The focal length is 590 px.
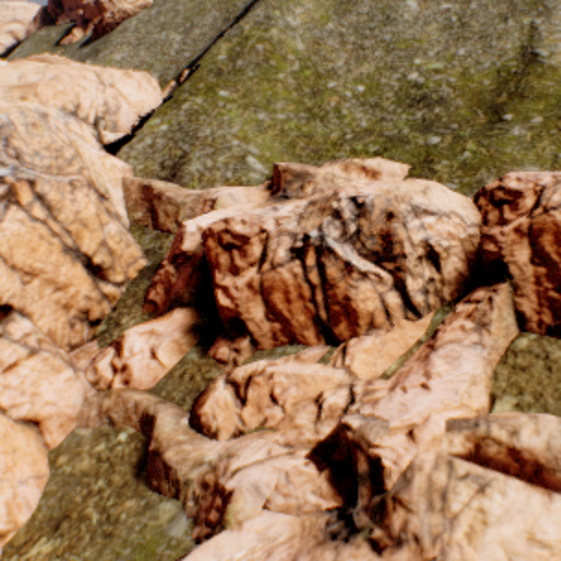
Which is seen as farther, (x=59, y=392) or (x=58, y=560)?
(x=59, y=392)

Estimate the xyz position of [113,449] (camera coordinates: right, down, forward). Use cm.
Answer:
(-858, 873, 3389)

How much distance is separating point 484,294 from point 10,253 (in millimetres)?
27822

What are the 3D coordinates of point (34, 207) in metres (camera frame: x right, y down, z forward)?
(-15.29, -4.86, 39.40)

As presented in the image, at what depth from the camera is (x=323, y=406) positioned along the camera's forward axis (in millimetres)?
30012

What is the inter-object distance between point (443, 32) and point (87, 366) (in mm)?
51816

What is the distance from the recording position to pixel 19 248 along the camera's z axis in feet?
125

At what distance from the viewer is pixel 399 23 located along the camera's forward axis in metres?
67.9

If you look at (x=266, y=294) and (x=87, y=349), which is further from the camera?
(x=87, y=349)

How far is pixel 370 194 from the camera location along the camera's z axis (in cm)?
3549

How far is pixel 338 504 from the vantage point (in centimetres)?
2489

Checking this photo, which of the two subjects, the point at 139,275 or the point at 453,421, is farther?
the point at 139,275

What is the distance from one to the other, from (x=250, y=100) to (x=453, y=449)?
46.2 meters

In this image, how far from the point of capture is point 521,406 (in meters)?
26.4

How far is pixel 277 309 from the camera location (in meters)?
35.7

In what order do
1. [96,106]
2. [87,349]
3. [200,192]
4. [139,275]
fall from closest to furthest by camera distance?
[87,349], [139,275], [200,192], [96,106]

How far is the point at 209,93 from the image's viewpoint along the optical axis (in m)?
62.1

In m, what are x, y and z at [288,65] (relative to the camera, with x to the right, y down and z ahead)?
(1.10, -24.44, 64.94)

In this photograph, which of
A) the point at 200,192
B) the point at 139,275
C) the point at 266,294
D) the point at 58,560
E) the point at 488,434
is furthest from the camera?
the point at 200,192

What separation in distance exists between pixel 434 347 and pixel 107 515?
57.5 ft

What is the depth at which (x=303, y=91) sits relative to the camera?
6212 centimetres

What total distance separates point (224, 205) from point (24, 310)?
1611cm

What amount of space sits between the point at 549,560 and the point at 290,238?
21.9 m
